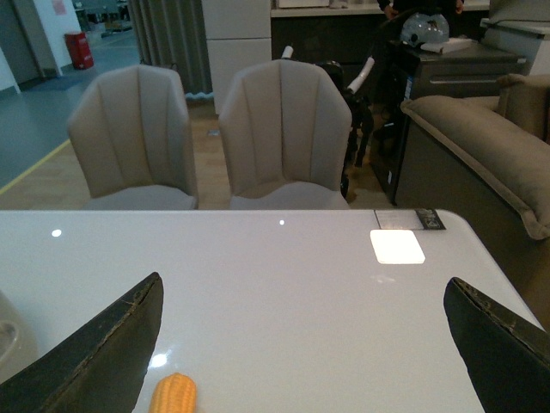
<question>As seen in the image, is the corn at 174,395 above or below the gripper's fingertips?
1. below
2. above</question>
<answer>1.</answer>
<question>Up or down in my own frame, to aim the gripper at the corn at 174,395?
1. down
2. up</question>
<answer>1.</answer>
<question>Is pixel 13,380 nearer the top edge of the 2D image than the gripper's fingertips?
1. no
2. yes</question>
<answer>1.</answer>
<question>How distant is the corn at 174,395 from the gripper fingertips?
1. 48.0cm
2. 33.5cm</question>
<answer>2.</answer>
